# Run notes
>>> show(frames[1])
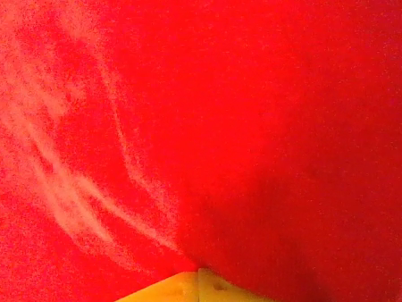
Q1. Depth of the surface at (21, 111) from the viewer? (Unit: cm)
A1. 12.8

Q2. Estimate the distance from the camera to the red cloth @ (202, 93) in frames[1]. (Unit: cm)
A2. 7.8

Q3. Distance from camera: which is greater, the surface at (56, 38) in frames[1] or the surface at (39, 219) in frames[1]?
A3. surface at (39, 219) in frames[1]

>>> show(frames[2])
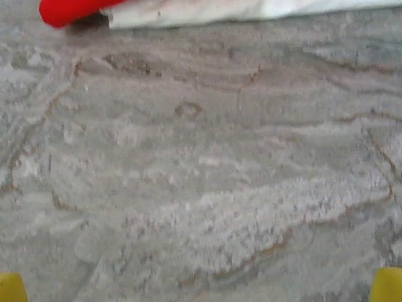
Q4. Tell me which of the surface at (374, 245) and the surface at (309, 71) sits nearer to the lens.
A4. surface at (374, 245)

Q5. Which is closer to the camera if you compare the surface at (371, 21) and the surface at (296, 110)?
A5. surface at (296, 110)

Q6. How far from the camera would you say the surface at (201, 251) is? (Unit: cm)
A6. 14.4

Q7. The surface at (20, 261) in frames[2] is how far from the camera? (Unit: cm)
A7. 14.0

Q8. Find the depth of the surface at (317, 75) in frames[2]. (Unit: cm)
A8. 21.0

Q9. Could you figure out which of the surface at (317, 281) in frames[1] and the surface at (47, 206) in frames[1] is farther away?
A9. surface at (47, 206) in frames[1]

